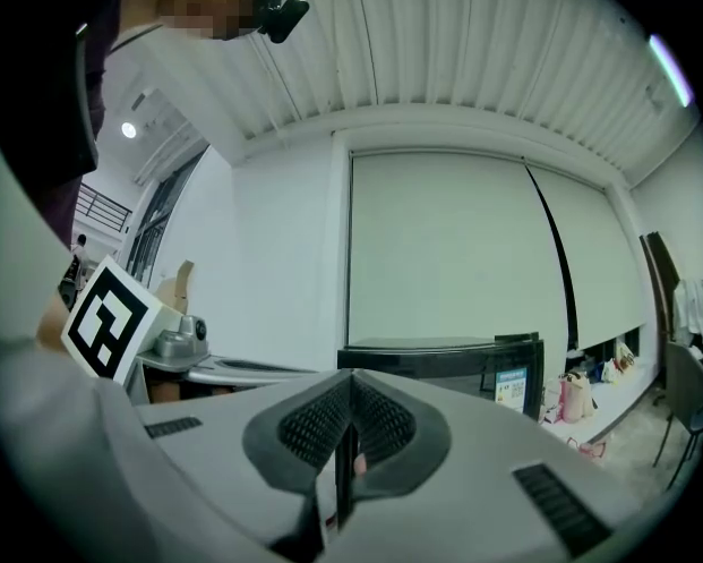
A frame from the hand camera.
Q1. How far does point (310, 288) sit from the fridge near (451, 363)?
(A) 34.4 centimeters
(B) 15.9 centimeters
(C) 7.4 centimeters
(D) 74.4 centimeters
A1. (D) 74.4 centimeters

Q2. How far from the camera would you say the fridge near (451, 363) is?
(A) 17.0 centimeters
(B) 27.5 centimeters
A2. (B) 27.5 centimeters

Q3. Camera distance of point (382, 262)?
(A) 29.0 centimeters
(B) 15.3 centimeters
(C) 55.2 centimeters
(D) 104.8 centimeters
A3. (D) 104.8 centimeters

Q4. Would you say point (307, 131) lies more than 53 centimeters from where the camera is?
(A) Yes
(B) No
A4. (A) Yes

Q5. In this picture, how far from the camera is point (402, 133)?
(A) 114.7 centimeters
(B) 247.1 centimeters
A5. (A) 114.7 centimeters

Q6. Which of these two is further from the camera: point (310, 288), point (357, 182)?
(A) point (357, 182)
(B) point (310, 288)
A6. (A) point (357, 182)

